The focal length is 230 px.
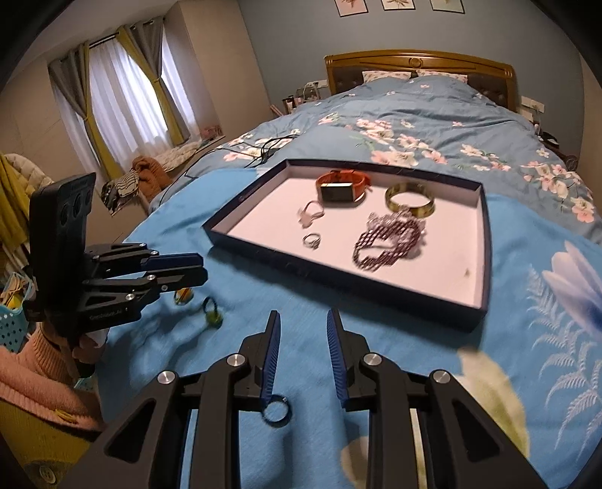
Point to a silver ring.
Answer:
(312, 241)

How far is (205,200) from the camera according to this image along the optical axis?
38.5 centimetres

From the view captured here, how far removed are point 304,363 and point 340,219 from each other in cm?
16.3

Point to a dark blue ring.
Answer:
(277,412)

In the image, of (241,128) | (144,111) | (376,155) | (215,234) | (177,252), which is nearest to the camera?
(215,234)

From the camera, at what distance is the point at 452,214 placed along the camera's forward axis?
221mm

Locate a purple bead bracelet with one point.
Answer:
[388,241]

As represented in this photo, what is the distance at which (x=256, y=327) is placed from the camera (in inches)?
7.31

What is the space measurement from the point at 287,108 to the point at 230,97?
670mm

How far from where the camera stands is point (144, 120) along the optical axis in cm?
167.8

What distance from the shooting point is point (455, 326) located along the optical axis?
0.450 ft

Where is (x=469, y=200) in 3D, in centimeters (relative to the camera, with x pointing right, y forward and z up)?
(20.5, 22.2, 7.4)

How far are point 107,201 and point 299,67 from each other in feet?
7.741

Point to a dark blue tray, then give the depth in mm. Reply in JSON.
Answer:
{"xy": [339, 278], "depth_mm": 176}

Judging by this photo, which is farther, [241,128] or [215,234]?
[241,128]

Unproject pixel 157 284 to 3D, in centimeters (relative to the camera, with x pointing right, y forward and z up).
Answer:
(-11.2, 15.3, -1.9)

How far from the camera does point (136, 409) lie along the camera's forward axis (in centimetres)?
4.6

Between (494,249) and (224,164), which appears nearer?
(494,249)

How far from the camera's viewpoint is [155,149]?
1.921 m

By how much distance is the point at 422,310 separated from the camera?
0.482 feet

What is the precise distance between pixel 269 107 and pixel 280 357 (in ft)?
10.227
